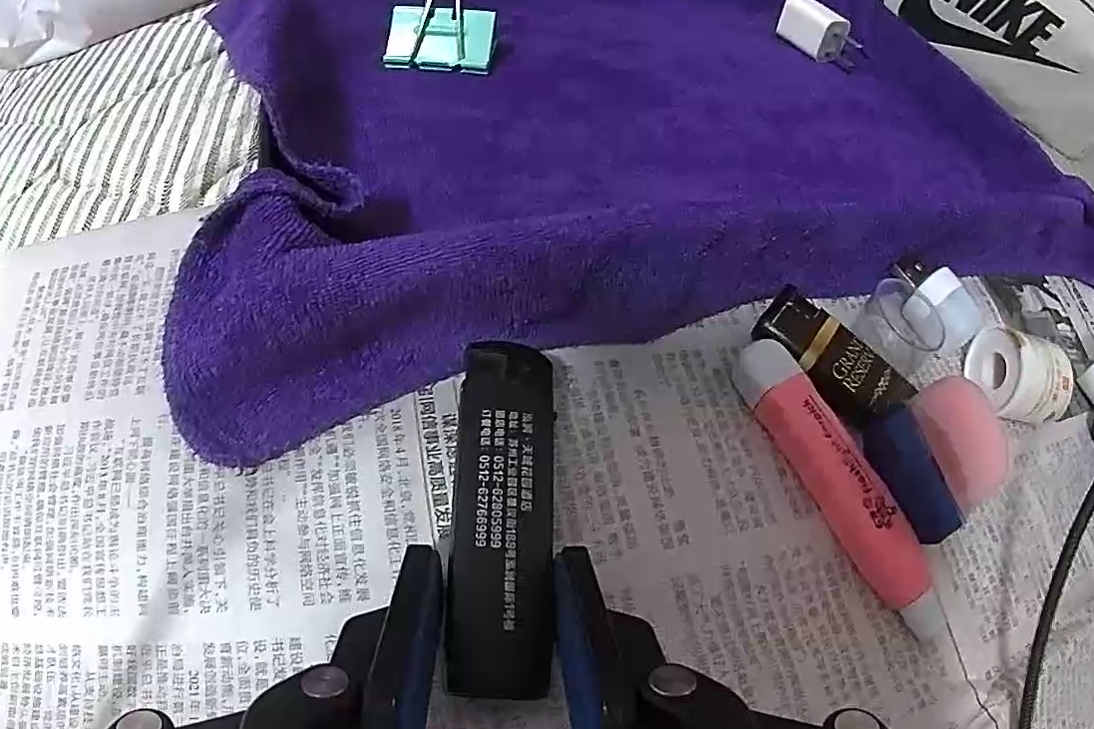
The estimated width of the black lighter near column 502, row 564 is 0.8 inches.
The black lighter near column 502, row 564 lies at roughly 4.6 inches from the camera.
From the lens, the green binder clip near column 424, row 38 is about 8.1 inches away.
